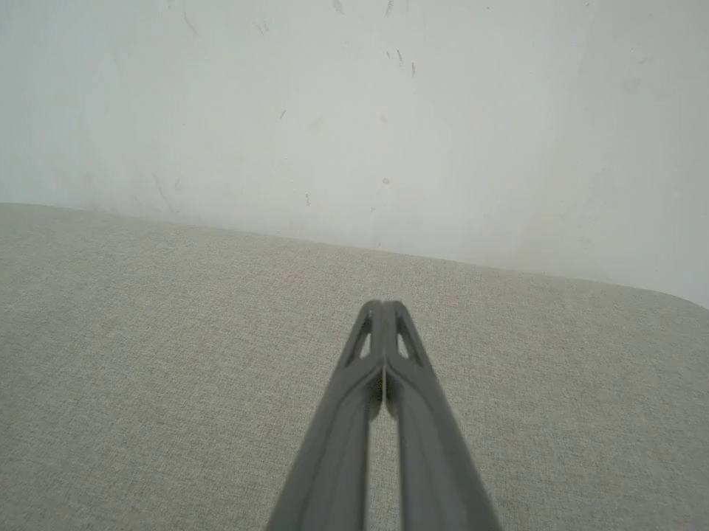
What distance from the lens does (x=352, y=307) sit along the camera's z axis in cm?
34.1

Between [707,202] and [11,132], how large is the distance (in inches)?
43.71

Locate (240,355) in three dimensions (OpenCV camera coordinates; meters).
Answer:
(-0.086, 0.068, 0.286)

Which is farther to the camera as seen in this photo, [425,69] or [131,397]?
[425,69]

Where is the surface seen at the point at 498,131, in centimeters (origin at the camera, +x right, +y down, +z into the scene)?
(19.0, -17.7, 46.5)

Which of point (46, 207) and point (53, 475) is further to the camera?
point (46, 207)

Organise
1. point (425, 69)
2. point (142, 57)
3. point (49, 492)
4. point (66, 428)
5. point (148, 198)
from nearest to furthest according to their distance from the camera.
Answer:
point (49, 492) → point (66, 428) → point (425, 69) → point (142, 57) → point (148, 198)

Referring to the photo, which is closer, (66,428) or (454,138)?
(66,428)

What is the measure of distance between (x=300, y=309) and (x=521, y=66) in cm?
38.3

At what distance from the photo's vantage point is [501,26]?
0.40 metres

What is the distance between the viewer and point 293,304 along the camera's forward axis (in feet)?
1.12

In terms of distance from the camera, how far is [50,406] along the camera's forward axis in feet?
0.81

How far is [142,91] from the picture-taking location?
0.56 meters

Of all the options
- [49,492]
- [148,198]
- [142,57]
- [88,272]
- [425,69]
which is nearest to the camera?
[49,492]

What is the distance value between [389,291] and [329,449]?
310mm

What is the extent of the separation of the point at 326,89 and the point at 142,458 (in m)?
0.45

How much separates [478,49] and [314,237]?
369 millimetres

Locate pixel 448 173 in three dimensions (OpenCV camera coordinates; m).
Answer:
(0.134, -0.132, 0.513)

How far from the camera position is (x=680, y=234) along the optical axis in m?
0.48

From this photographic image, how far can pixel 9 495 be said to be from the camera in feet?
0.67

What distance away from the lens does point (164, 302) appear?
0.34 meters

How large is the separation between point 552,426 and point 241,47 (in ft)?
1.80

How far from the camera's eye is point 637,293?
16.20 inches
